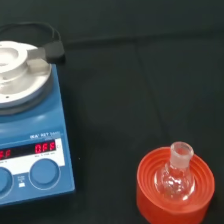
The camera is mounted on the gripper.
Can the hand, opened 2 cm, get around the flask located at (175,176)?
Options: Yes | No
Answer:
No
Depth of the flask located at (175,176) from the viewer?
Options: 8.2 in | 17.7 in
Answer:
17.7 in
